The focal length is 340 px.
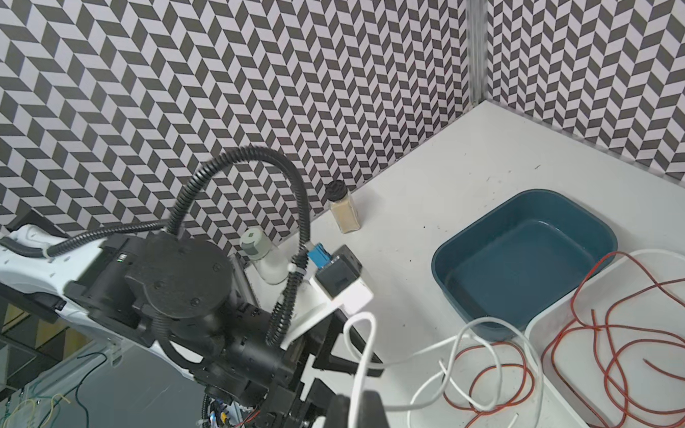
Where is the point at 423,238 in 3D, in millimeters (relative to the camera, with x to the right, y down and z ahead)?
(164, 48, 692)

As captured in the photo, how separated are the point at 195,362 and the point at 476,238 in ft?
1.563

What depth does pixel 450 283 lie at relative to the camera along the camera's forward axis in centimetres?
59.8

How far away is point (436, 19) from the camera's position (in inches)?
29.27

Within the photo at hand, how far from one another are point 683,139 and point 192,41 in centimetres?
80.2

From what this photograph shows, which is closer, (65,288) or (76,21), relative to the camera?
(65,288)

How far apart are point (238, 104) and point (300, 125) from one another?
13.4 cm

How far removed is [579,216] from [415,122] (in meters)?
0.407

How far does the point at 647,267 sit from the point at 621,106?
287mm

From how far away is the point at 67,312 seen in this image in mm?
330

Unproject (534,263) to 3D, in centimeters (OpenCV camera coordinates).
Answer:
(32.3, 7.8, 58.2)

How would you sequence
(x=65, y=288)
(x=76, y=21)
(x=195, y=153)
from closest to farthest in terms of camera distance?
(x=65, y=288)
(x=76, y=21)
(x=195, y=153)

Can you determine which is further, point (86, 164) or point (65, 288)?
point (86, 164)

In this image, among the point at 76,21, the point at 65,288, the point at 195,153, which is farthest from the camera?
the point at 195,153

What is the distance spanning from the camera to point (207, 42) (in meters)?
0.557

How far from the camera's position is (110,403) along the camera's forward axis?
0.662m

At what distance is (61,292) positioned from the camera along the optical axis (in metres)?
0.289

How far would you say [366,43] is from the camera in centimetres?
69.4

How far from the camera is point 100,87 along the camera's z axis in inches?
20.41

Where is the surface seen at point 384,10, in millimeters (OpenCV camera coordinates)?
(84, -373, 679)

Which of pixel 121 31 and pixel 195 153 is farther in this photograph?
pixel 195 153

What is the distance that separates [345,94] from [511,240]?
42.1cm

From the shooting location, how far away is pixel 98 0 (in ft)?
1.543
